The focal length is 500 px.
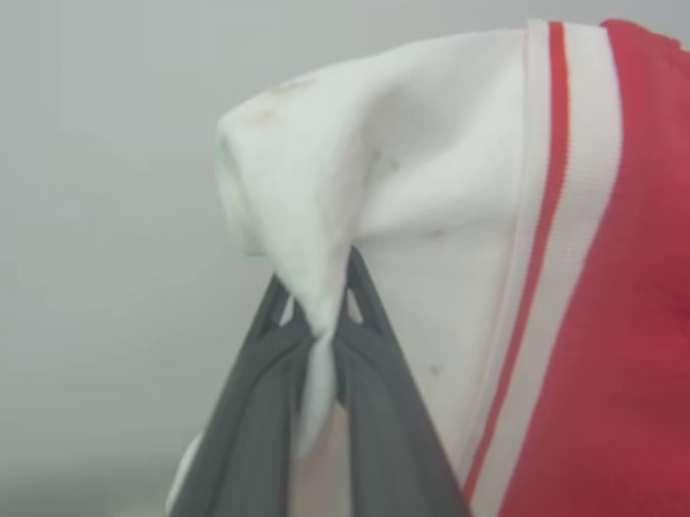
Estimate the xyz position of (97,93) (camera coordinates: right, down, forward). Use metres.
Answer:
(-0.185, -0.124, 0.362)

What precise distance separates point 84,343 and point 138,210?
0.13m

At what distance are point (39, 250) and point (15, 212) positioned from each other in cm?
4.0

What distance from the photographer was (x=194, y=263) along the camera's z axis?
1.399 ft

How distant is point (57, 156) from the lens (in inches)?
15.19

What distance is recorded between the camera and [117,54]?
34.9cm

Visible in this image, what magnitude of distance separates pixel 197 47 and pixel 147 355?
0.27 metres

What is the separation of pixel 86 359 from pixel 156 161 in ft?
0.61

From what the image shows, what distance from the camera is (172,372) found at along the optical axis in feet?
1.53

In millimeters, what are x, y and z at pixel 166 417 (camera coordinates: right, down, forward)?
(-170, 150, 481)

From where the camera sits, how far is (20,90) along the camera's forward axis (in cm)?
36.0

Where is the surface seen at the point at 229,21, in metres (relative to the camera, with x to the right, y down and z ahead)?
(-0.082, -0.167, 0.339)

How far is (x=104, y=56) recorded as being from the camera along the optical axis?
34.9 centimetres

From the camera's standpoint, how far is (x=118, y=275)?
0.42 metres

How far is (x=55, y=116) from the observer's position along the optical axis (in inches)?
14.59

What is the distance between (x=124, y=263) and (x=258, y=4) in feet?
0.77

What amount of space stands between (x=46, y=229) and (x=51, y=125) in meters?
0.09

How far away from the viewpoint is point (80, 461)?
1.570 ft
